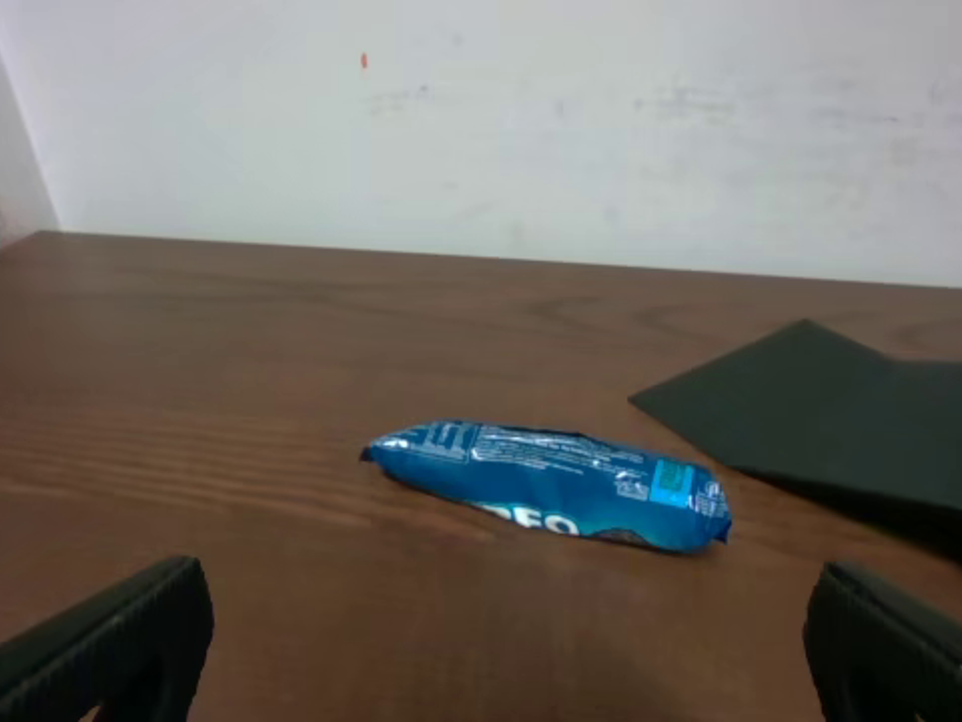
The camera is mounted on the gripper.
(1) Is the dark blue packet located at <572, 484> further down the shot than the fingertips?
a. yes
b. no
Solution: b
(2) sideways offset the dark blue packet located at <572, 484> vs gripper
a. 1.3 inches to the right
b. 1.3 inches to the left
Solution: a
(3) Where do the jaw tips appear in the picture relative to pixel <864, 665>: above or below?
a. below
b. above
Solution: b
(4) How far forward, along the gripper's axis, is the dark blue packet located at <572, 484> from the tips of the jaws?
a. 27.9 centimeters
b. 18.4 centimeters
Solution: b
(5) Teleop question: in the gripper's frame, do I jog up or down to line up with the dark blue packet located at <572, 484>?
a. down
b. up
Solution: a
